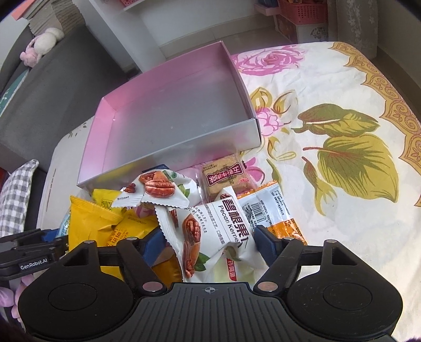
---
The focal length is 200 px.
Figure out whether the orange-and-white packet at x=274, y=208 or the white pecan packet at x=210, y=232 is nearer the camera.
the white pecan packet
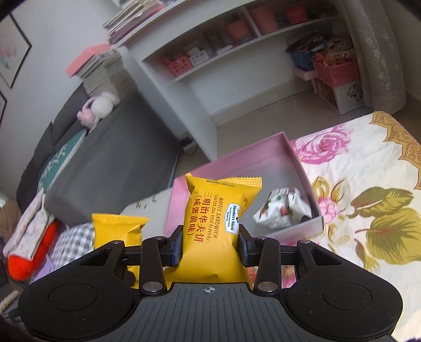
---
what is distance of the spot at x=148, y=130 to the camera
98.6 centimetres
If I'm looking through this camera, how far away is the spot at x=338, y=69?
59.8 centimetres
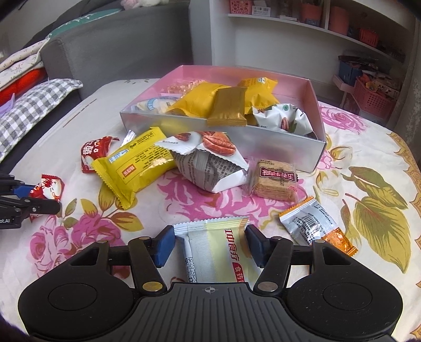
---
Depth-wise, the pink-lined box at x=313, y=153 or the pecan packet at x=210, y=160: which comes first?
the pecan packet
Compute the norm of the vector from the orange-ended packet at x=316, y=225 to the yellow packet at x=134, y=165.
18.4 centimetres
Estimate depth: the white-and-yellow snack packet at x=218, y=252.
12.6 centimetres
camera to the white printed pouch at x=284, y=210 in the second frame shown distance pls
24.1 centimetres
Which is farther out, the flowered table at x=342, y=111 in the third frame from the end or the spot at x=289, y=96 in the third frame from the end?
the spot at x=289, y=96 in the third frame from the end
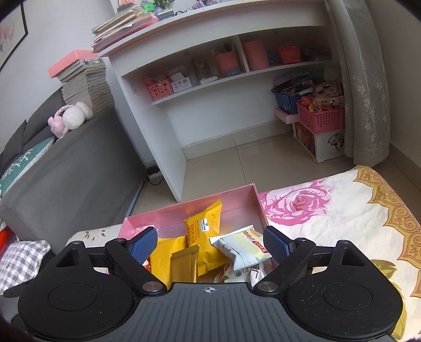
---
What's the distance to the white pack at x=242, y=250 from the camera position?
19.9 centimetres
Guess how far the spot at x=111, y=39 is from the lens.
44.4 centimetres
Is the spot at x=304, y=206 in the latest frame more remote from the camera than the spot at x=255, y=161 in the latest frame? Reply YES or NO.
NO
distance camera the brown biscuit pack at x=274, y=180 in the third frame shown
17.6 centimetres
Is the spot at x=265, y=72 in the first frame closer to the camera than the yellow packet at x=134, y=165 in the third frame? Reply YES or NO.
NO
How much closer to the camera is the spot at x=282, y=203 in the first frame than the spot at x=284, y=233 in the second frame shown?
5.3 centimetres
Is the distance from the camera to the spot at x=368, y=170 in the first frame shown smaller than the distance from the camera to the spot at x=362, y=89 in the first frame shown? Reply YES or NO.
YES
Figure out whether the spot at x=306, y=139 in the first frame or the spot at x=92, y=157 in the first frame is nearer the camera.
the spot at x=306, y=139 in the first frame
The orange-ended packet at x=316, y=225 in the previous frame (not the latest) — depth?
15.2 centimetres
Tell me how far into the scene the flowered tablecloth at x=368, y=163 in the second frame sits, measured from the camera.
24.9 centimetres
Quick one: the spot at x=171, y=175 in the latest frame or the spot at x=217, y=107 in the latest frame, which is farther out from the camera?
the spot at x=217, y=107 in the latest frame
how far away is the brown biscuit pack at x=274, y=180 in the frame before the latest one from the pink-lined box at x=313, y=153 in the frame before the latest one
5.7 centimetres
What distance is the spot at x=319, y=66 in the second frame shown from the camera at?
69.8 centimetres
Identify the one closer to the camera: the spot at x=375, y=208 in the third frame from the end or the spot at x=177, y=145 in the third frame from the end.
the spot at x=375, y=208 in the third frame from the end
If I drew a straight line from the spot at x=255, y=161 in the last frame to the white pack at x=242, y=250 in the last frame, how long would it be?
87.3 centimetres
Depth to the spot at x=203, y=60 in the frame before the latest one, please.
106.1 centimetres
